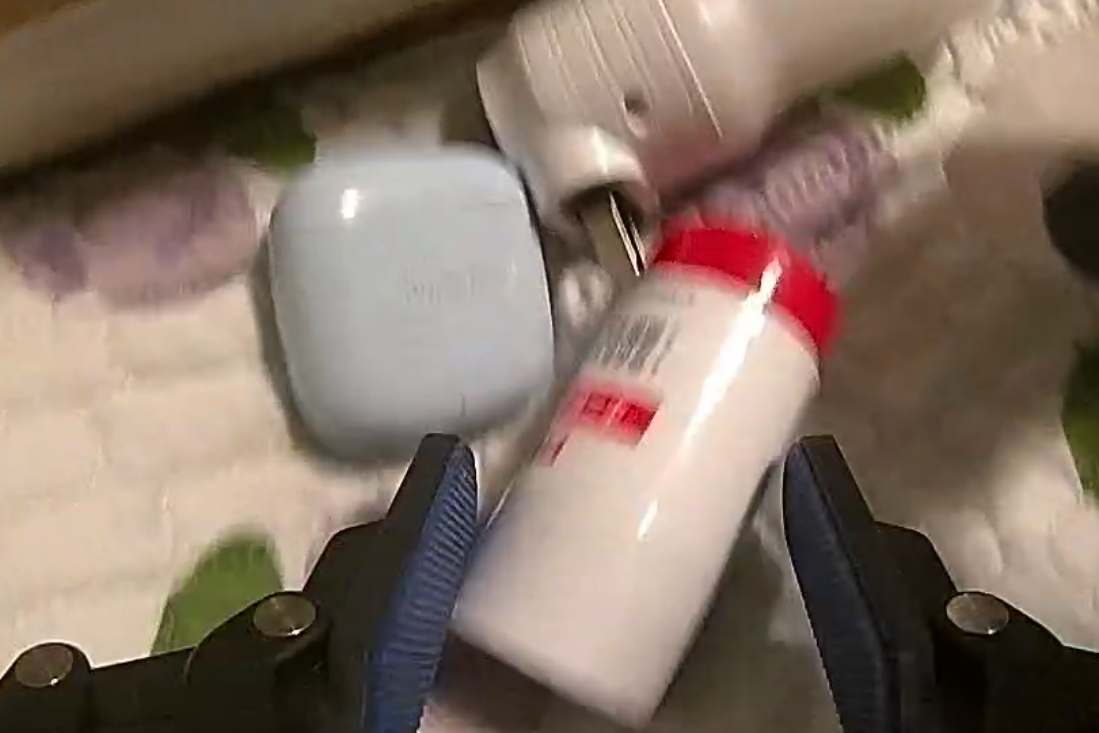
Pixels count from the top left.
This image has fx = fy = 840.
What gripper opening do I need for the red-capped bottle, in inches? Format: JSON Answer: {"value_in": 1.2}
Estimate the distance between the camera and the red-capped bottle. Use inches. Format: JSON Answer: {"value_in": 4.2}
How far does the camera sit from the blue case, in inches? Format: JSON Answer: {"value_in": 4.6}
